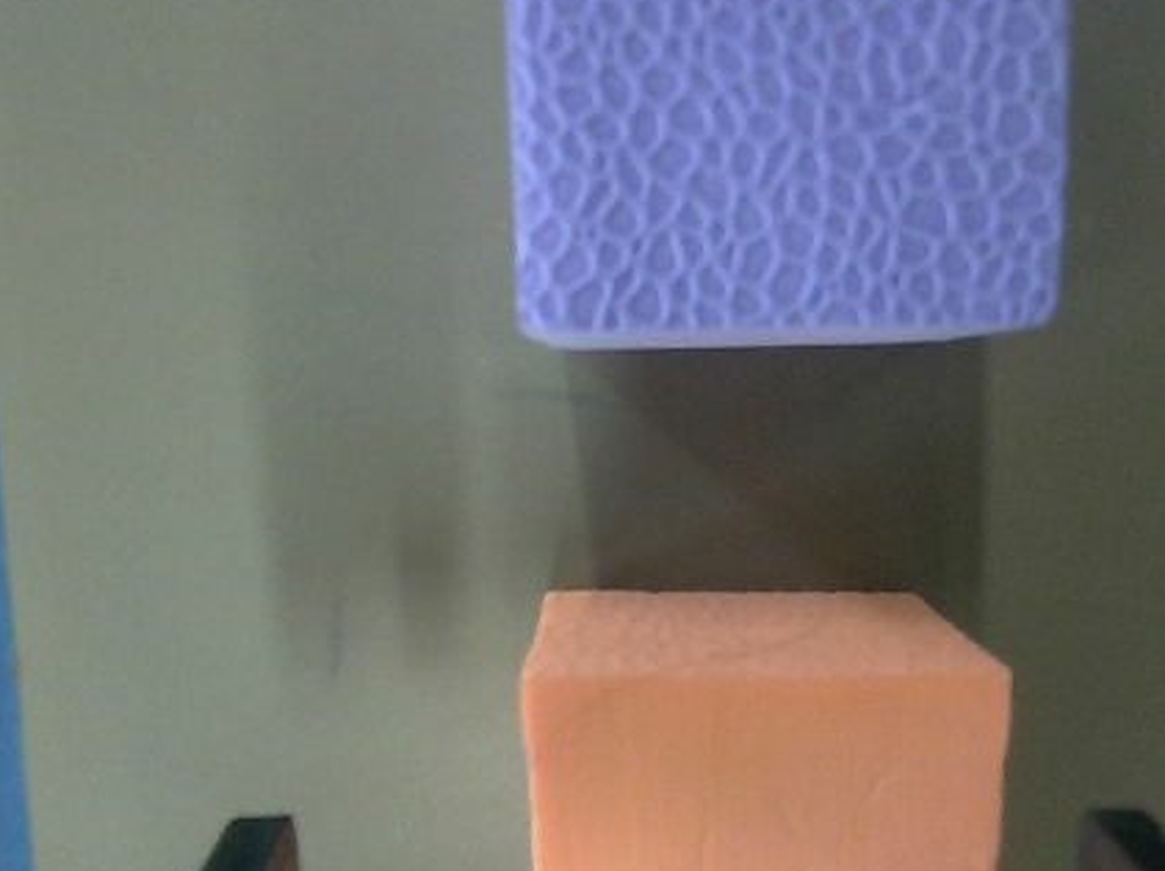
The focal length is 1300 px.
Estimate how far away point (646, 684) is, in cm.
15.0
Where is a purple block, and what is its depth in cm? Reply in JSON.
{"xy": [787, 78], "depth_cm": 13.5}
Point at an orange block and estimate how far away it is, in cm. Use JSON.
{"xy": [765, 770], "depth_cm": 15.1}
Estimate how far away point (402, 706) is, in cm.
21.0
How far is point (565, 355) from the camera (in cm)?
20.1
